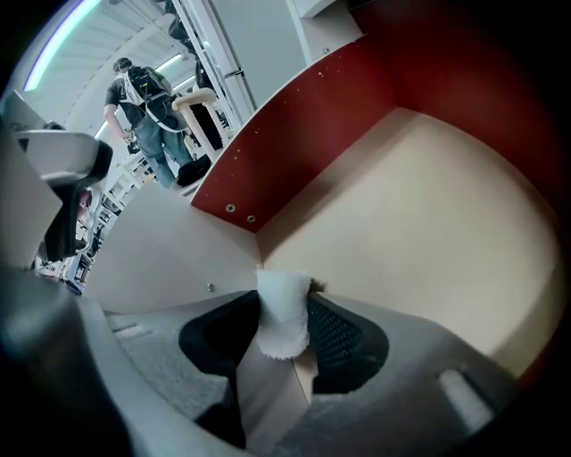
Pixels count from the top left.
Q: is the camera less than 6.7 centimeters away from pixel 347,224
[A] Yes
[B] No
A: B
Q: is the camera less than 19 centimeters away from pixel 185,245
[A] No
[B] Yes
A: B
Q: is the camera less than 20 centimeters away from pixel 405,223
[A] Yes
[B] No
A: A
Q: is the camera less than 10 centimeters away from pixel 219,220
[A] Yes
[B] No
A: B
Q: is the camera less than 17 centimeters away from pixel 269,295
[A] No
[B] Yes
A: B
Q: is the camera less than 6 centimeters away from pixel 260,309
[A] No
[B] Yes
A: A
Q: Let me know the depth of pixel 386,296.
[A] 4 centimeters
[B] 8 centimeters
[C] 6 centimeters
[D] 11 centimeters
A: B
